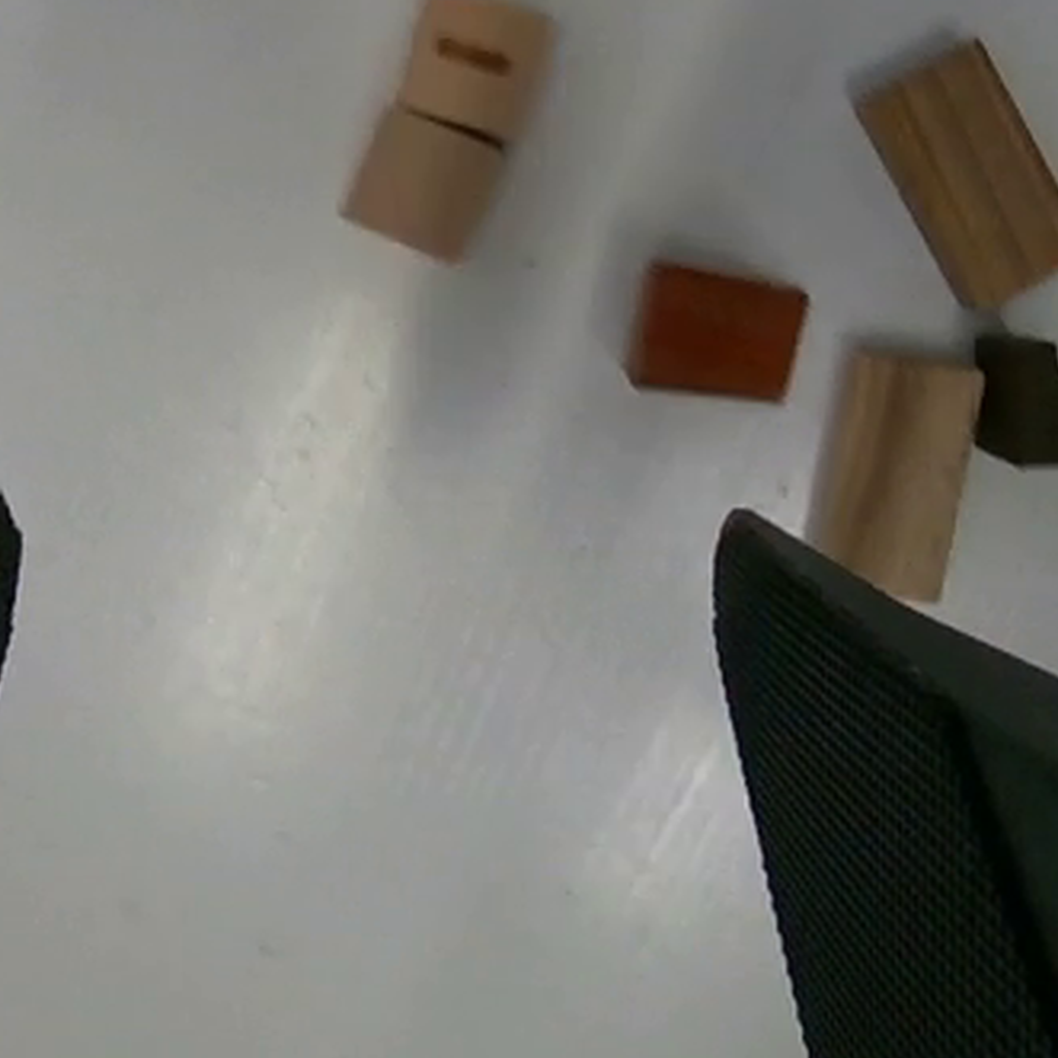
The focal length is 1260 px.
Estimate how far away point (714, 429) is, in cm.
31.4
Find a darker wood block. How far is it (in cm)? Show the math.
Location: (714, 337)
Endpoints: (637, 322), (794, 350)
Apparent size = sqrt((794 - 637)**2 + (350 - 322)**2) = 159 px
Physical size ~ 3.9 cm
Distance = focal length * physical size / apparent size = 1260 * 3.9 / 159 = 30.9 cm
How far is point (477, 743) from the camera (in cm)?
32.9
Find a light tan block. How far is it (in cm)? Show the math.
Location: (899, 452)
Endpoints: (824, 459), (959, 486)
Apparent size = sqrt((959 - 824)**2 + (486 - 459)**2) = 138 px
Physical size ~ 3.1 cm
Distance = focal length * physical size / apparent size = 1260 * 3.1 / 138 = 28.3 cm
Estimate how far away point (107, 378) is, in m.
0.326
